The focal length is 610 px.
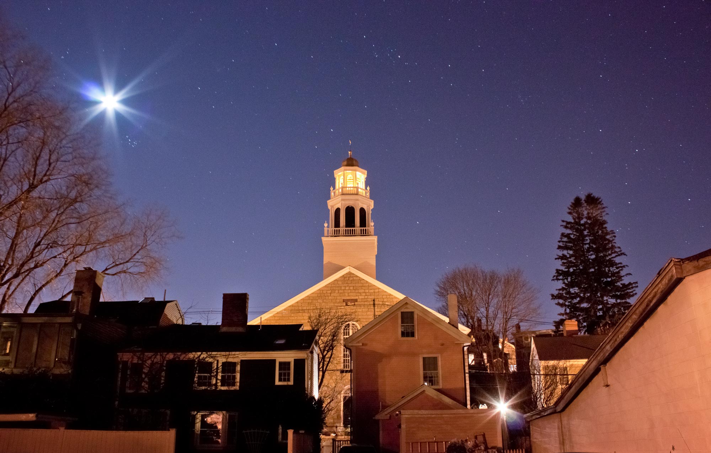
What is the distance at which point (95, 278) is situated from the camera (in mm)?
30281

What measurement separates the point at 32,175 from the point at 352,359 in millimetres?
17117

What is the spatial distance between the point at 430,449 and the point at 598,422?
1391 centimetres

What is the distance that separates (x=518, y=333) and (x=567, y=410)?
1578 inches

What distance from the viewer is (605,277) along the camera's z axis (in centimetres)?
5834

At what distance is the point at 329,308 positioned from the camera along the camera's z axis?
42.9 m

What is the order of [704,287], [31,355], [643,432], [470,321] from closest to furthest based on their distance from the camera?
[704,287], [643,432], [31,355], [470,321]

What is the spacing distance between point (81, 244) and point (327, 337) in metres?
17.5

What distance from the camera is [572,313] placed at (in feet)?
190

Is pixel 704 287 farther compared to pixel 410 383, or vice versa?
pixel 410 383

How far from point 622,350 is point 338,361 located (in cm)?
2993

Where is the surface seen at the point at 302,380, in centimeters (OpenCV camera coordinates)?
(-247, 717, 2836)

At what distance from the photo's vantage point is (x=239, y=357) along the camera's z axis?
95.2ft

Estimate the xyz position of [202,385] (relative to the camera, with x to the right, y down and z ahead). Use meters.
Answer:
(-7.17, 7.49, 28.62)

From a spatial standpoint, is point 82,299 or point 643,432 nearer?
point 643,432

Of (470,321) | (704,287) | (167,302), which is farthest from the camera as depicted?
(470,321)

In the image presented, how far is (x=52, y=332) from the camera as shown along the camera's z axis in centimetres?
2692

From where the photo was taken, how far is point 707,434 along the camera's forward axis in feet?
31.1

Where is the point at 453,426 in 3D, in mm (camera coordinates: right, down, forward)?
(4343, 8899, 27109)

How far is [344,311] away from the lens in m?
43.1

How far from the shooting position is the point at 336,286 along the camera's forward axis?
4391cm

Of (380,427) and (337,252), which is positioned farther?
(337,252)

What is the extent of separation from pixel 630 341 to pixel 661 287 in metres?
2.13
